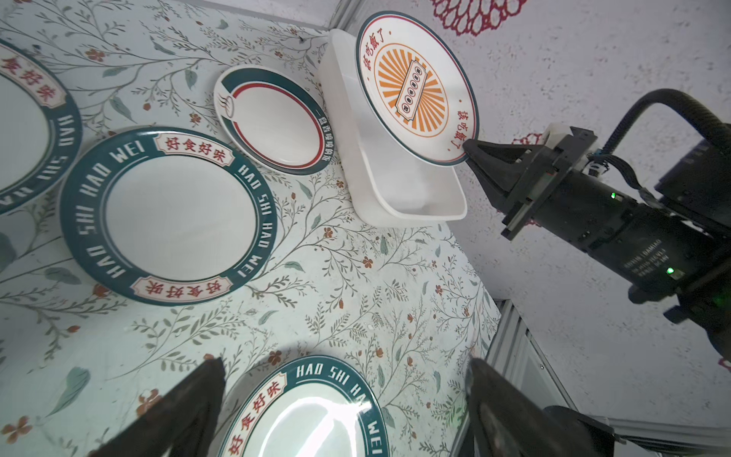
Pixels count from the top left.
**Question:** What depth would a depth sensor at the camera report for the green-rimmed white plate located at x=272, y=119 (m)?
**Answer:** 0.380

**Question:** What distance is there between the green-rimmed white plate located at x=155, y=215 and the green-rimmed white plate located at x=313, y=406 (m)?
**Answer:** 0.243

